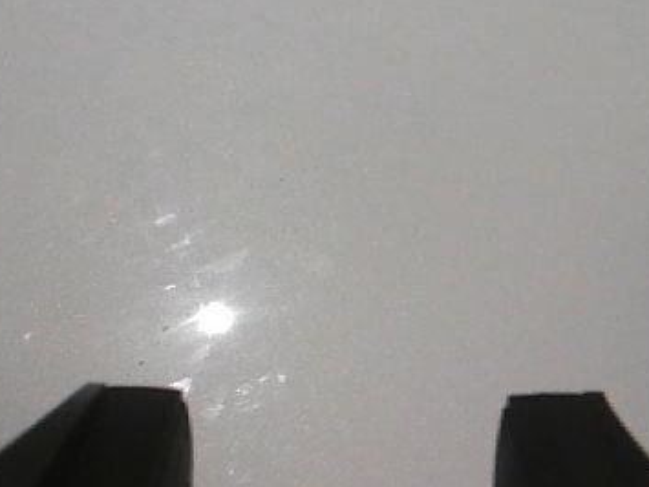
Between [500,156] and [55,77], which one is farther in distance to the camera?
[55,77]

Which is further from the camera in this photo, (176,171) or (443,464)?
(176,171)

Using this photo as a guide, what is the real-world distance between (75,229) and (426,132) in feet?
0.565

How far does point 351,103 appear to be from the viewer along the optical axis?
450 mm

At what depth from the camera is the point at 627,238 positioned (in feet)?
1.332

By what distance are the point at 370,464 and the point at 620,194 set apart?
17.7cm

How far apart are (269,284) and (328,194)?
55mm

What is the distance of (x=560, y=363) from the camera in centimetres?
37.3

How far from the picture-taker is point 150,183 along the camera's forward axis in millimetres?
423

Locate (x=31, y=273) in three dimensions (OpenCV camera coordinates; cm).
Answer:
(-12.8, 1.3, 39.8)

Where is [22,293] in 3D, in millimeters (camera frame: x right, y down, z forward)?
(-130, 22, 393)

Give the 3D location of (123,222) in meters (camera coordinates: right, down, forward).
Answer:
(-0.091, -0.010, 0.412)

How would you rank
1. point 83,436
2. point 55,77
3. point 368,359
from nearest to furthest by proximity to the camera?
point 83,436 < point 368,359 < point 55,77

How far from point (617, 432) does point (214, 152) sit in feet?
1.141

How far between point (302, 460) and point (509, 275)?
0.404 feet

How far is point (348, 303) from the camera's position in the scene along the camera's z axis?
0.389m

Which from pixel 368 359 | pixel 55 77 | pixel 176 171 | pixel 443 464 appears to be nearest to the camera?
pixel 443 464

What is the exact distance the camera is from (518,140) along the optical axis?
43.7cm

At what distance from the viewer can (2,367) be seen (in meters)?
0.374

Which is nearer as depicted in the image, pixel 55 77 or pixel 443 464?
pixel 443 464

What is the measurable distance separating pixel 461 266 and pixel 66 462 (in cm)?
31.3

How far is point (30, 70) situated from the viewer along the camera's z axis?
0.462 meters

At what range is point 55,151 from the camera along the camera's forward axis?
1.425ft
